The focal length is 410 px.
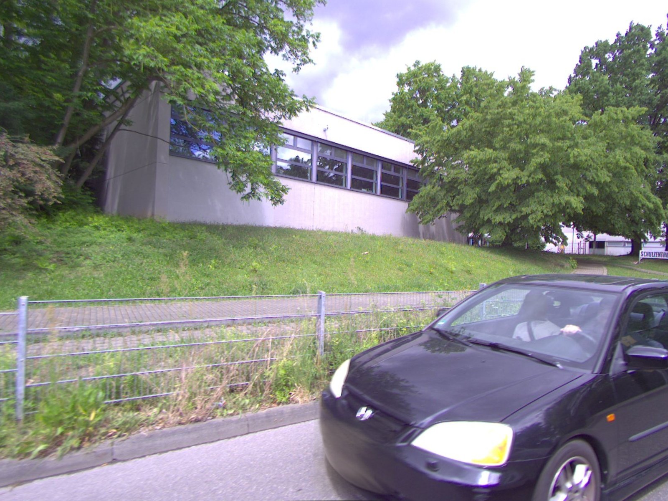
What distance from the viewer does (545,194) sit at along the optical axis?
21746 mm

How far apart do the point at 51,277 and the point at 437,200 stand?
73.2 feet

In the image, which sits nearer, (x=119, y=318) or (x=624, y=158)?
(x=119, y=318)

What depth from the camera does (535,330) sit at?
4067 mm

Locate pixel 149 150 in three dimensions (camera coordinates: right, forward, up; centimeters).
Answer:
(-866, 1945, 453)

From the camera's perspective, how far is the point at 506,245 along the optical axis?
26.1 metres

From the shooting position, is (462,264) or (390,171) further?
(390,171)

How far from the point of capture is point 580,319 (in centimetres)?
398

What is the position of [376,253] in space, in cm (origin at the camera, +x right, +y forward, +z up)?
(169, 1624, -13)

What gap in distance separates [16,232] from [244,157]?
6352 mm

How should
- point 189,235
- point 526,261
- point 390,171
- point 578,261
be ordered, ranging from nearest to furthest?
point 189,235
point 526,261
point 578,261
point 390,171

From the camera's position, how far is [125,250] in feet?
37.8

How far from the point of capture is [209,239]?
44.9ft

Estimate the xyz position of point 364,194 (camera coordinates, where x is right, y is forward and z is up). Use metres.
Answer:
(2.13, 28.76, 3.78)

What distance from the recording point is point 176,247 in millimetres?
12452

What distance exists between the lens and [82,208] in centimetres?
1601

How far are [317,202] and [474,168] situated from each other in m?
11.1

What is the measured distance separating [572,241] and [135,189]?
7344 cm

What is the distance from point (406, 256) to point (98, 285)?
10916 mm

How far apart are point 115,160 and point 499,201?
71.6 feet

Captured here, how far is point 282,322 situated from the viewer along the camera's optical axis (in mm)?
7817

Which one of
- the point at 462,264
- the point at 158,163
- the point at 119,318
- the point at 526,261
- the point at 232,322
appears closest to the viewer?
the point at 119,318

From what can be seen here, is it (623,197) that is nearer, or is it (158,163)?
(158,163)
